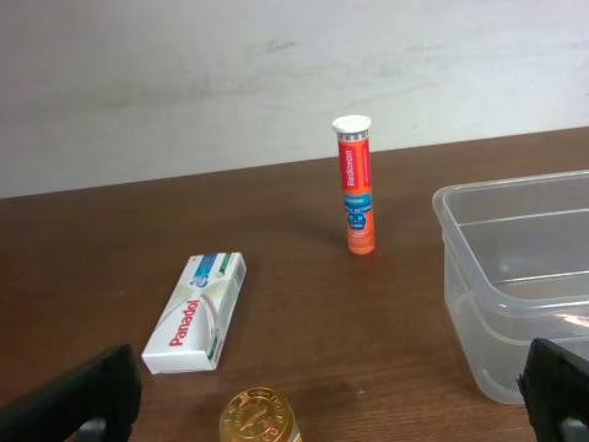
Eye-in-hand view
How much distance lies between the box seen at [195, 312] and the tube seen at [355, 184], point to point? In centimetres, please. Number only.
=> 17.4
Which is farther out, pixel [219, 96] or the tube seen at [355, 184]?
=> pixel [219, 96]
What is the depth value of the box seen at [195, 312]? In centimetres, please. Number only.
=> 33.1
